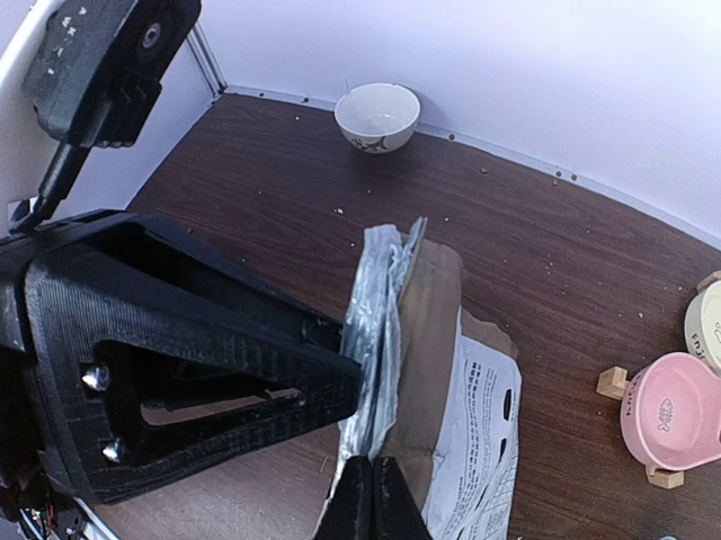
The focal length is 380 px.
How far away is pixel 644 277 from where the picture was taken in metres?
0.408

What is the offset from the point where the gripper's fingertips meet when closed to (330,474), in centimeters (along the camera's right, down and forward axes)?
(-3.9, 16.0, 26.4)

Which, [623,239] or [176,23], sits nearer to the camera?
[176,23]

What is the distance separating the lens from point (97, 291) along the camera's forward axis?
0.062 m

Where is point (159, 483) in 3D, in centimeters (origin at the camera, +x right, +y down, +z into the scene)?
(-5.3, 5.6, 7.8)

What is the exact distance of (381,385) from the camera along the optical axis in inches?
3.82

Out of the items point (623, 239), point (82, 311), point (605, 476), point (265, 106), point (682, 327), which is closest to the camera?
point (82, 311)

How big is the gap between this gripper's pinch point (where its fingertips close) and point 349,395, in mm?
23

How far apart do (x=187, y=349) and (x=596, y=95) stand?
0.509 meters

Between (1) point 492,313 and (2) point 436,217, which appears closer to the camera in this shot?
(1) point 492,313

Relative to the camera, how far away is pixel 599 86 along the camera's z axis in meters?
0.374

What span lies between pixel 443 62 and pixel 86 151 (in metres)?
0.494

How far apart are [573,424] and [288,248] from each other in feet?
1.318

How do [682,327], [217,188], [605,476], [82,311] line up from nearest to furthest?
[82,311] < [605,476] < [682,327] < [217,188]

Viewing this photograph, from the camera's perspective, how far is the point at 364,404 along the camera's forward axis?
9.6 cm

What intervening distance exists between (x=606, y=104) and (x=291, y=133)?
47.0 centimetres

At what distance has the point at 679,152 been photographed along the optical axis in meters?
0.372

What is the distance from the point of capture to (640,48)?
304 millimetres

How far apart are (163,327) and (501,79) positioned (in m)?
0.505

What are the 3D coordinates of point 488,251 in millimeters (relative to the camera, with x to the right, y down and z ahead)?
(149, -20, 452)

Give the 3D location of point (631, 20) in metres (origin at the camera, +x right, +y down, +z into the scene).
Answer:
(0.287, -0.268, 0.284)

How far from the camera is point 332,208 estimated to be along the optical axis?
1.658 ft

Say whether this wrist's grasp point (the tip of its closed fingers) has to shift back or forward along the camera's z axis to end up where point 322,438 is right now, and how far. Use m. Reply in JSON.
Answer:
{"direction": "forward", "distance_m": 0.282}

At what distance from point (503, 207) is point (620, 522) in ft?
1.363

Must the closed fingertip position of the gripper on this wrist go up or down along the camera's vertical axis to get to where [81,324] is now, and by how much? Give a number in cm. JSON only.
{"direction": "up", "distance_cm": 4.3}

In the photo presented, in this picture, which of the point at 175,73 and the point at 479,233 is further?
the point at 175,73

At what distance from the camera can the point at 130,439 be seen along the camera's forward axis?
0.078 metres
